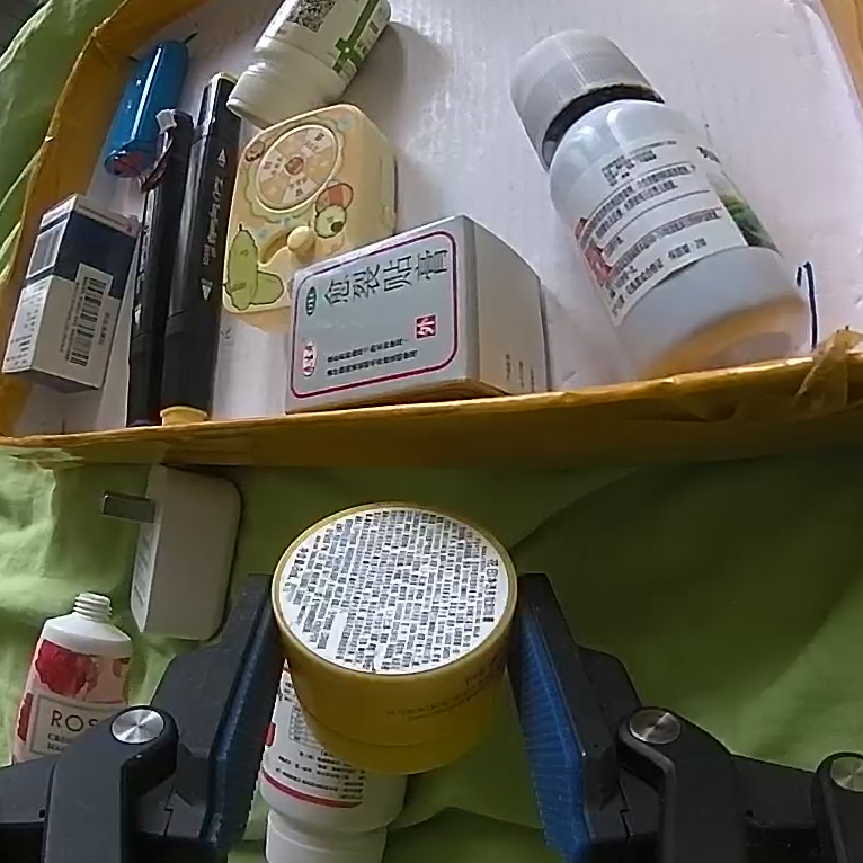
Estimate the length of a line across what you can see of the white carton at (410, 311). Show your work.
Actual size ≈ 5.4 cm
Edges: (291, 321), (543, 300)
Size in pixels = sqrt((543 - 291)^2 + (321 - 300)^2) = 253 px
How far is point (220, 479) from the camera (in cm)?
19.4
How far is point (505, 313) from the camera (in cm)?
13.1
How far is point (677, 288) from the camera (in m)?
0.099
